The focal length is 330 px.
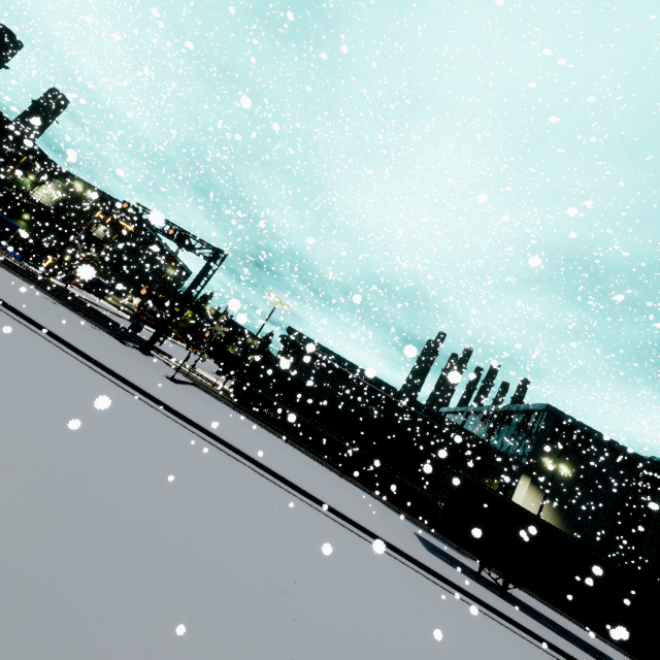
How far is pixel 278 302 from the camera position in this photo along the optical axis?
32.8 metres

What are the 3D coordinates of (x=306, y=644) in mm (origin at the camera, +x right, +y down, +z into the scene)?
(-336, 4550, 4781)

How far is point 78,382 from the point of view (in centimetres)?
990

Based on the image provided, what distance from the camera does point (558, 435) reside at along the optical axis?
34844mm

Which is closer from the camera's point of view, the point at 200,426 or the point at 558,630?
the point at 200,426

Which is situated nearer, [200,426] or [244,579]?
[244,579]

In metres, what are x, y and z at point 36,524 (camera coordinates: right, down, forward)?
(-3.57, 2.36, 4.01)

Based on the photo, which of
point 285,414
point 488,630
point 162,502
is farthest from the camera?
point 285,414

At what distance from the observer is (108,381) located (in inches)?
467

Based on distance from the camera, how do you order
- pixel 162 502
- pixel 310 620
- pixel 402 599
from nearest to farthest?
pixel 310 620 → pixel 162 502 → pixel 402 599

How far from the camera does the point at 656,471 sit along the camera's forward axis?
3334 cm

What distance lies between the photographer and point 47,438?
5.97 metres

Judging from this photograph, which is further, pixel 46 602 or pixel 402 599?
pixel 402 599

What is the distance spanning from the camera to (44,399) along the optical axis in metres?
7.44

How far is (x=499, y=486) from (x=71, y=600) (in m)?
40.3

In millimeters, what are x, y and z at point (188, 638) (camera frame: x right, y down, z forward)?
(-1599, 3482, 3721)

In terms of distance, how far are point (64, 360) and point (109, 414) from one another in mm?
3979

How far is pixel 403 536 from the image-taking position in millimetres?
14336

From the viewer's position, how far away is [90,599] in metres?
3.49

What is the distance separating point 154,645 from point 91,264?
133ft

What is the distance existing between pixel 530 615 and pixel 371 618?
496 inches

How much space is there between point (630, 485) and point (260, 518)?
40.5m

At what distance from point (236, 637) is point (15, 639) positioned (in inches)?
93.6
